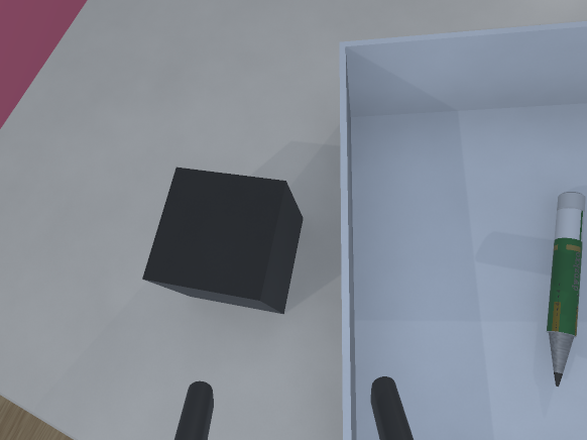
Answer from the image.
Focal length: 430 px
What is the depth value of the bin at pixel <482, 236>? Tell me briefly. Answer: Estimated at 234 mm.
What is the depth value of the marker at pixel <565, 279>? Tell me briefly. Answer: Estimated at 209 mm.
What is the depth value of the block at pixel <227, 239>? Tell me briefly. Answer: Estimated at 200 mm.
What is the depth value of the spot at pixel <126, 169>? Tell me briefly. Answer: Estimated at 289 mm.
